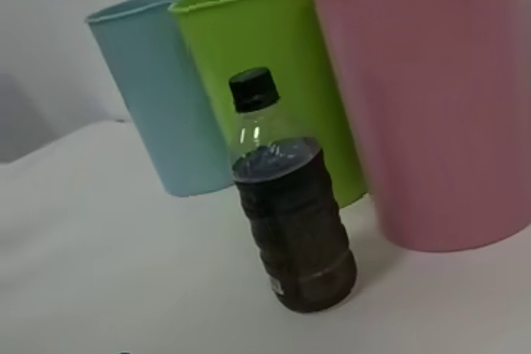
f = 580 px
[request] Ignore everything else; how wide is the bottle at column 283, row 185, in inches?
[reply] around 2.5 inches
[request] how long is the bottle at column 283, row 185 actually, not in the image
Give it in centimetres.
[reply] around 18.3 centimetres
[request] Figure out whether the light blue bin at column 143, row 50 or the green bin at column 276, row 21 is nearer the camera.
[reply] the green bin
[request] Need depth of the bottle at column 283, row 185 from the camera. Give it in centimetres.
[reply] around 39.3 centimetres
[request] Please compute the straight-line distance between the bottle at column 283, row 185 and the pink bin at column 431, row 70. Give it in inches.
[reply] around 5.0 inches
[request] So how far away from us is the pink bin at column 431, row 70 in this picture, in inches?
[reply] around 15.5 inches
